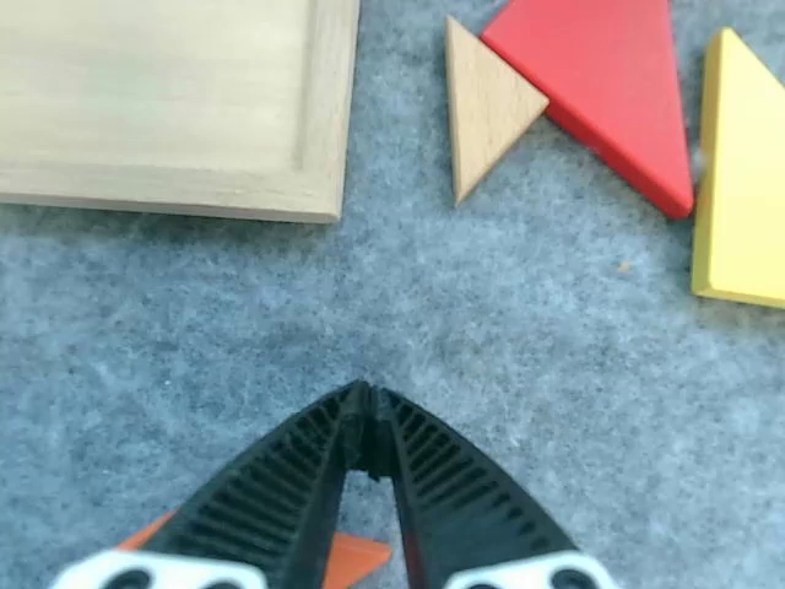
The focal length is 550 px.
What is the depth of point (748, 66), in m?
0.137
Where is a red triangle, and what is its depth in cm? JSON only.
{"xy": [597, 55], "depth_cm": 13.7}
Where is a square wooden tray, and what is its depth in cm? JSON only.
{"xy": [189, 107], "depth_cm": 14.4}
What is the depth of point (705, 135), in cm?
13.9
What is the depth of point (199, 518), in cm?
8.4
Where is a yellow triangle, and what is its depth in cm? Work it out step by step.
Location: (740, 215)
Opposite edges: (739, 37), (739, 301)
Size in pixels = 301 − 37 = 264 px
Real size ≈ 6.7 cm
Depth = focal length × real size / size in pixels = 550 × 6.7 / 264 = 14.0 cm
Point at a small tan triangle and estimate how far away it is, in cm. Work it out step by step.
Location: (494, 103)
Opposite edges: (450, 110), (547, 104)
Size in pixels = √((547 − 450)² + (110 − 104)²) = 97 px
Real size ≈ 2.4 cm
Depth = focal length × real size / size in pixels = 550 × 2.4 / 97 = 13.6 cm
